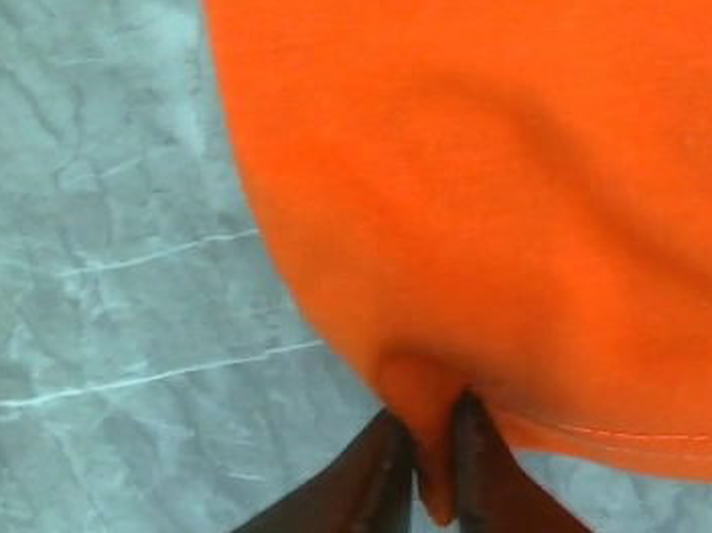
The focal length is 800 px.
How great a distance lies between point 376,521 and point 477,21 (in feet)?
0.235

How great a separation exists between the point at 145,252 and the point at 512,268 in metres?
0.062

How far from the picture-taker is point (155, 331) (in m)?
0.147

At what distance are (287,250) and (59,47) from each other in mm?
45

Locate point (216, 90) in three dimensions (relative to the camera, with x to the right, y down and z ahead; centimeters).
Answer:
(-2.1, -2.7, 12.9)

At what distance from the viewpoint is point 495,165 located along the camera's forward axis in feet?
0.410

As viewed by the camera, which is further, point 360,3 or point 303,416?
point 303,416

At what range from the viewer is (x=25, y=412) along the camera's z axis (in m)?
0.156

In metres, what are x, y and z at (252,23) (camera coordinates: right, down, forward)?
(-0.015, -0.035, 0.122)

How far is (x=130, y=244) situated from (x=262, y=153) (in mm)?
29

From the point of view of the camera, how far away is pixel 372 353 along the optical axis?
0.462 feet

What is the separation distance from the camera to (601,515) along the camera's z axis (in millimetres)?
156

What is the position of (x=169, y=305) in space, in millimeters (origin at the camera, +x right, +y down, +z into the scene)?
(-32, 7, 145)

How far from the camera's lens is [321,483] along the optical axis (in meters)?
0.101

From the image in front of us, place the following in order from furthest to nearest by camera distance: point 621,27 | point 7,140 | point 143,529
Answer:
1. point 143,529
2. point 7,140
3. point 621,27

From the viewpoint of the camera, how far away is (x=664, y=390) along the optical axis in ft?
0.442

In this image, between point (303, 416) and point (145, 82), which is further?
point (303, 416)

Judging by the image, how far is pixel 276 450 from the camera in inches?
6.12

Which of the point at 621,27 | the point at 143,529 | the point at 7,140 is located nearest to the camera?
the point at 621,27

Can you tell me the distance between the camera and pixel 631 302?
13.0cm

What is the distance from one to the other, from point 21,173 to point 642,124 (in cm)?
9.9

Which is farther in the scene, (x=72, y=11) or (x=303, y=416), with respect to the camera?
(x=303, y=416)
